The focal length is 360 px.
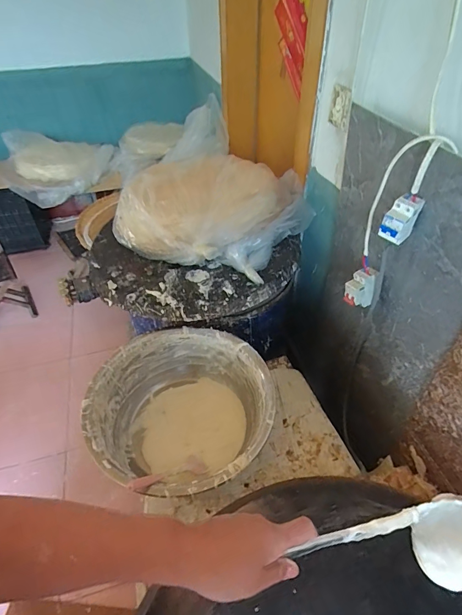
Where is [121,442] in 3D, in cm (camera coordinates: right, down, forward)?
(-26.3, 32.3, 86.8)

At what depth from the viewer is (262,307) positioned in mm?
1040

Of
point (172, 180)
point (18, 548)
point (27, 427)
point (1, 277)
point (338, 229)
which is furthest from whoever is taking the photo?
point (1, 277)

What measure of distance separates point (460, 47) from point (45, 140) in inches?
91.64

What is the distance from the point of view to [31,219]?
231.4cm

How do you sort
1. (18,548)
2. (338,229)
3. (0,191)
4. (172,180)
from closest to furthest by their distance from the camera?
(18,548)
(338,229)
(172,180)
(0,191)

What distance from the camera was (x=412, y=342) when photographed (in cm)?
75.7

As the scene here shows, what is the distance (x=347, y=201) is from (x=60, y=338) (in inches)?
63.31

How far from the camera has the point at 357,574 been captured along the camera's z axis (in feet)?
1.45

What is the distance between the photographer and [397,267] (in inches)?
29.06

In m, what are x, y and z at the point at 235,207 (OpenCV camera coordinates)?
(0.013, -0.268, 0.975)

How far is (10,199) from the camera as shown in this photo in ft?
7.18

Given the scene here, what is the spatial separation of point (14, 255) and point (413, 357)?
8.341ft

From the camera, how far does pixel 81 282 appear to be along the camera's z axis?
3.403ft

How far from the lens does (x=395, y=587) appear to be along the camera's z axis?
0.43 meters

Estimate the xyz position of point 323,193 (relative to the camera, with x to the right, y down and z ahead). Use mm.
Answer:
(263, -326, 1036)

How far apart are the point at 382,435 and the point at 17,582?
86.5cm

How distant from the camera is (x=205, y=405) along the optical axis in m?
0.95

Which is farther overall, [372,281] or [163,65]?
[163,65]

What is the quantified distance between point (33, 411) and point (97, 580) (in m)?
1.70

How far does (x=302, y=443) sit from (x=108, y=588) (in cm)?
81.0

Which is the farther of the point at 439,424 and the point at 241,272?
the point at 241,272

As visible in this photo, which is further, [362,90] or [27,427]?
[27,427]
